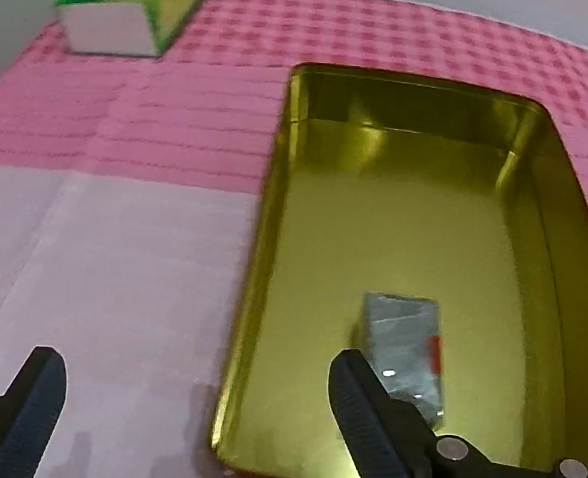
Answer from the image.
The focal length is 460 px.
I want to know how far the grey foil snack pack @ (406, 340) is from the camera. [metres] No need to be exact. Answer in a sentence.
From where the picture was taken, the grey foil snack pack @ (406, 340) is about 0.19 metres away.
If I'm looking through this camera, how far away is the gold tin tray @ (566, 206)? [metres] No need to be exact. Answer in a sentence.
The camera is separated from the gold tin tray @ (566, 206) by 0.24 metres.
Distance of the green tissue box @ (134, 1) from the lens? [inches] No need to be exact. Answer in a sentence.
The estimated depth of the green tissue box @ (134, 1) from the camera is 13 inches.
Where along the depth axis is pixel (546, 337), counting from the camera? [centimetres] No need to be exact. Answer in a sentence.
The camera sees pixel (546, 337) at a depth of 23 centimetres.
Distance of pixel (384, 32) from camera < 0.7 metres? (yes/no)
yes
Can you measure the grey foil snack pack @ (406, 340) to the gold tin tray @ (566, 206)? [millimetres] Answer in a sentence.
The distance of the grey foil snack pack @ (406, 340) from the gold tin tray @ (566, 206) is about 138 millimetres.
